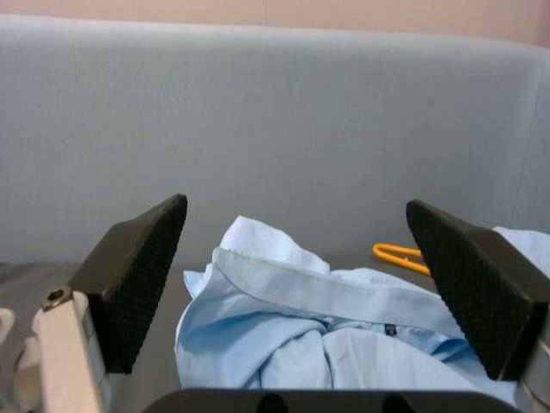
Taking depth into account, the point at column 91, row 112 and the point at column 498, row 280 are 62.7 centimeters apart.
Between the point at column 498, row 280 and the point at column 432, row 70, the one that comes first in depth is the point at column 498, row 280.
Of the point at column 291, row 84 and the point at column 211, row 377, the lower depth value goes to the point at column 211, row 377.
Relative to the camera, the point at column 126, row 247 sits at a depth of 8.8 centimeters.
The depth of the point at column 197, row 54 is 53.0 centimeters.
